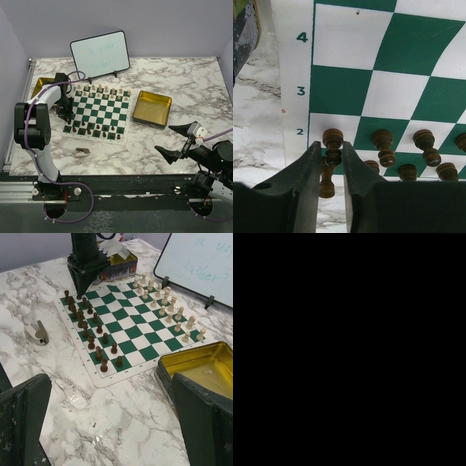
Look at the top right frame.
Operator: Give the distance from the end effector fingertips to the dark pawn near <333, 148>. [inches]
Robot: 0.1in.
